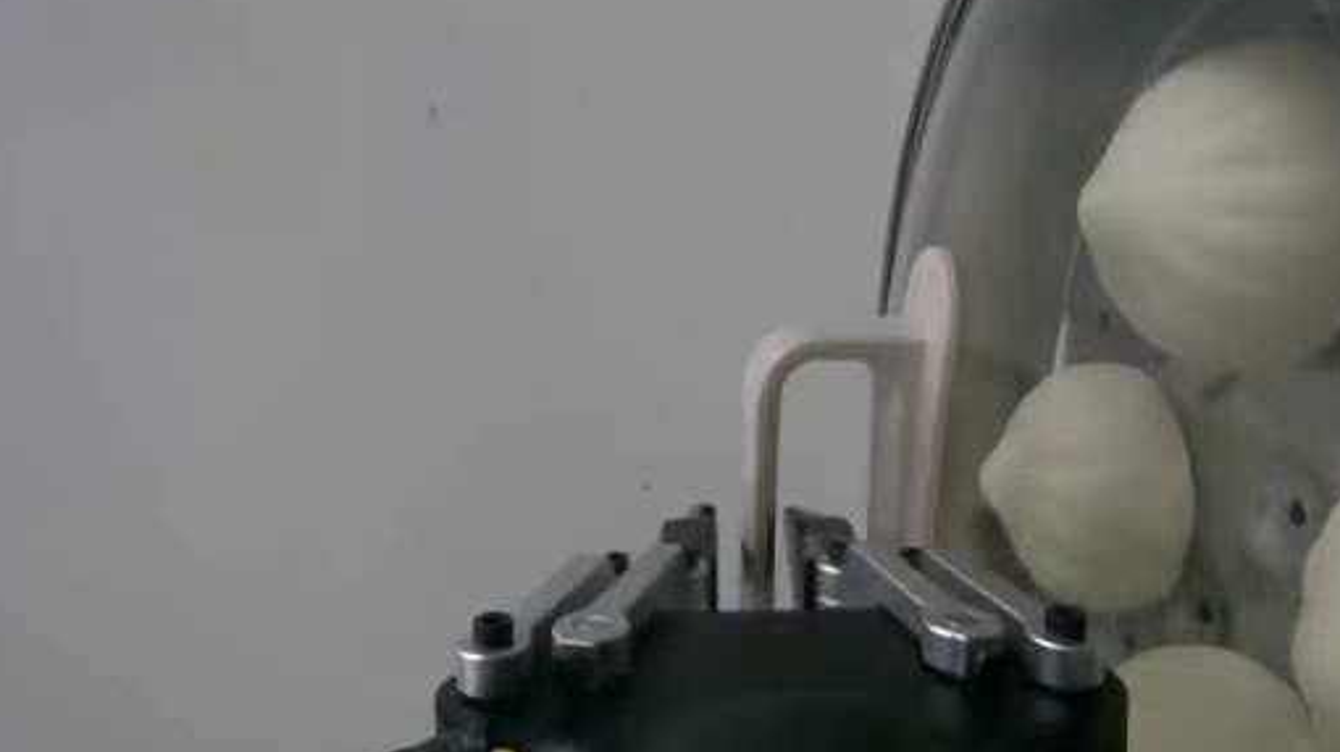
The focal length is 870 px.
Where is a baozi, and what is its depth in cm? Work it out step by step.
Pixel: (1089, 485)
Edges: (1042, 382), (1153, 603)
Size in the image = √((1153 - 1042)² + (603 - 382)²) = 247 px
True size ≈ 7.0 cm
Distance from the camera = focal length · true size / size in the image = 870 · 7.0 / 247 = 24.7 cm
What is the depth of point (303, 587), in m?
0.538
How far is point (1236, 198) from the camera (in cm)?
18.8
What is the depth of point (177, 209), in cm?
52.7
